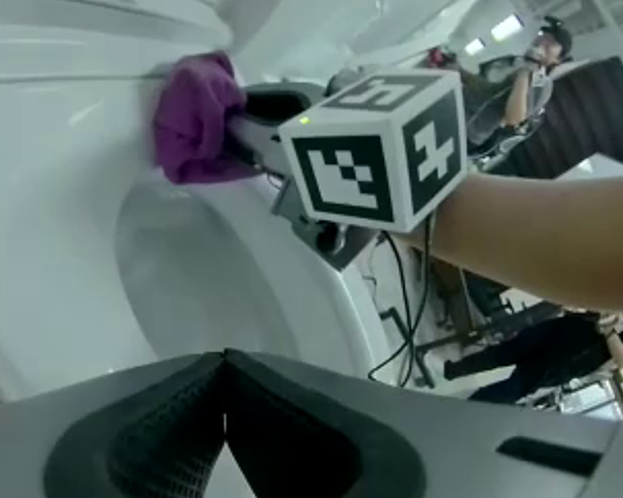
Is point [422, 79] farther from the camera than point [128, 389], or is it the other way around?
Point [422, 79], by depth.

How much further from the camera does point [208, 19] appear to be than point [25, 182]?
Looks like 0.17 m.

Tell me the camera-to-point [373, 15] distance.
Looks like 0.73 m.

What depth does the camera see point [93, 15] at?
About 0.15 m from the camera.

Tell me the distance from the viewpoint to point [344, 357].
Somewhere near 0.39 m.

